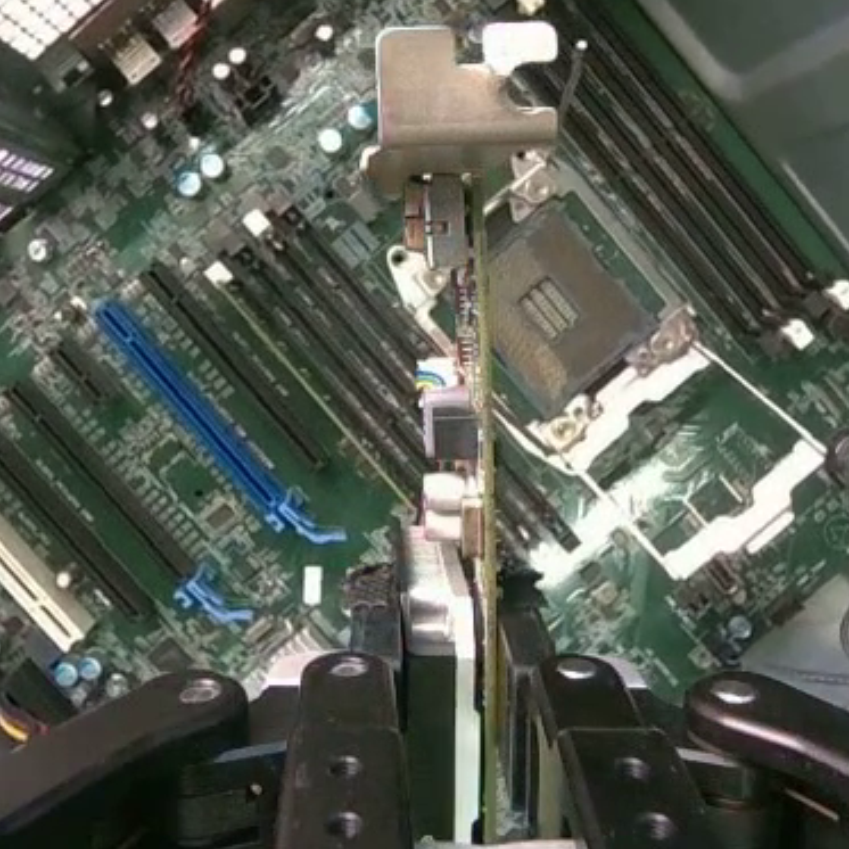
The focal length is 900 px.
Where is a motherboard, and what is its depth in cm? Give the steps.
Pixel: (139, 438)
Endpoints: (55, 677), (709, 101)
Span in pixels = √((709 - 55)² + (677 - 101)²) = 871 px
Physical span ≈ 30.3 cm
Depth = focal length · physical span / span in pixels = 900 · 30.3 / 871 = 31.3 cm
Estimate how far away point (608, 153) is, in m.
0.31
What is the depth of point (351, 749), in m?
0.09
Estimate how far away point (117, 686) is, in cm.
31.4
